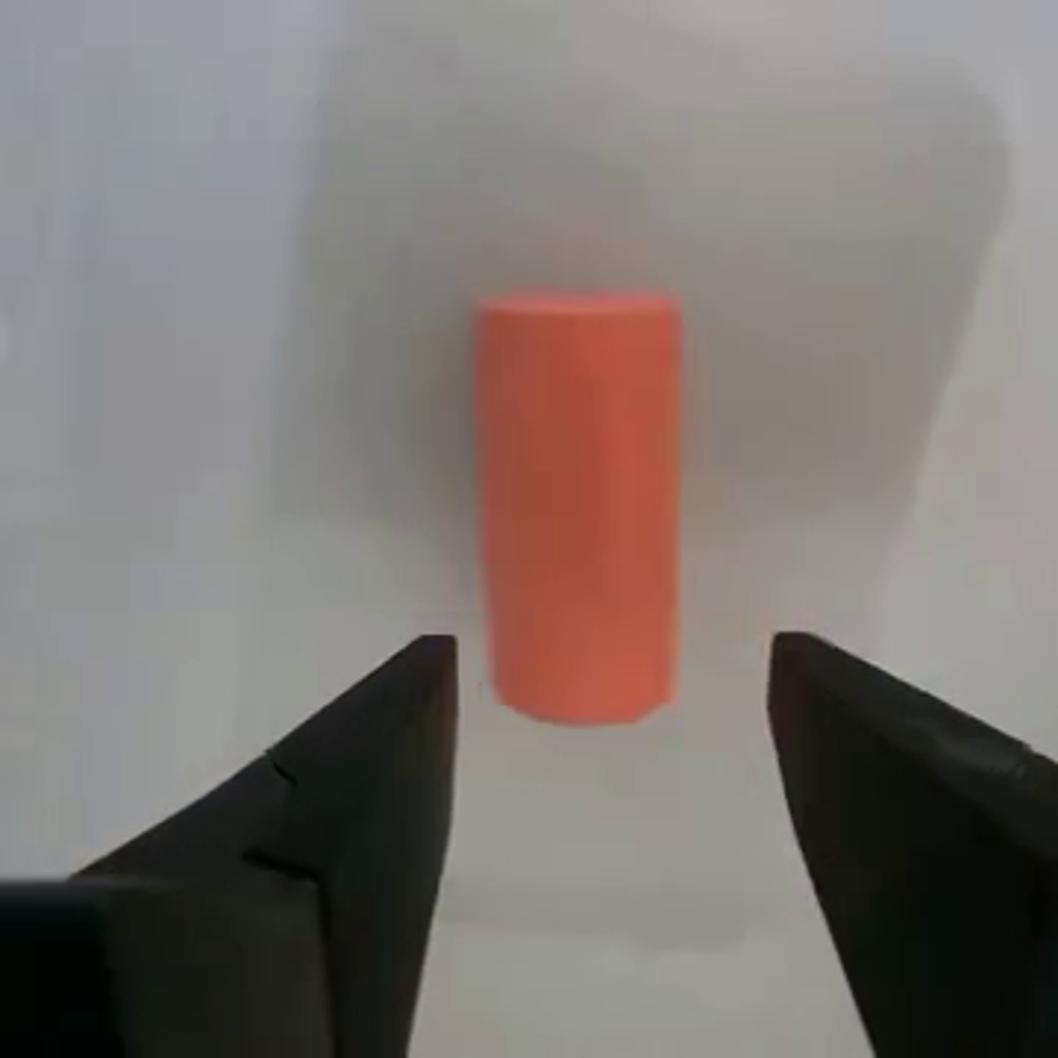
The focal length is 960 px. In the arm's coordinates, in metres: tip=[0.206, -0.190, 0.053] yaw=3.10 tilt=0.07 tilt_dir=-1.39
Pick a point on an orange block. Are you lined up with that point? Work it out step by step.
Orange block: pixel (574, 504)
Where the gripper would land: (627, 619)
Gap right in the image ≈ -0.007 m
Gap up in the image ≈ 0.016 m
Image right, in the arm's axes = (cos(yaw), sin(yaw)) = (cos(3.10), sin(3.10)) = (-0.999, 0.042)
Image up, in the arm's axes = (-sin(yaw), cos(yaw)) = (-0.042, -0.999)
Move = gap right * image right + gap up * image up = -0.007 * (-0.999, 0.042) + 0.016 * (-0.042, -0.999) = (0.006, -0.016) m
Goal = tip + move = (0.206, -0.190) + (0.006, -0.016) = (0.212, -0.206) m
Distance to move = sqrt(0.006^2 + (-0.016)^2) = 0.017 m
Lined up (within 0.02 m)? 0.017 < 0.02, so yes
